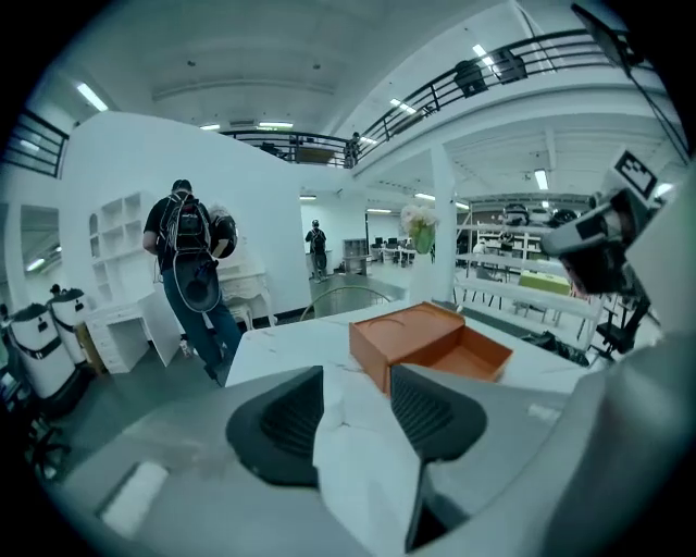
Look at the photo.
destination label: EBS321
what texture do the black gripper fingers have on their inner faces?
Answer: ridged lines
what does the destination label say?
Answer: the destination label says EBS321.
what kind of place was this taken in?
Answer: it's a big white indoor space with desks, shelves and a railed upper level.
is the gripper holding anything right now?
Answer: it doesn't look like it's holding anything.
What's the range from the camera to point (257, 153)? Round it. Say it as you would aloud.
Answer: one hundred fifty-four centimetres
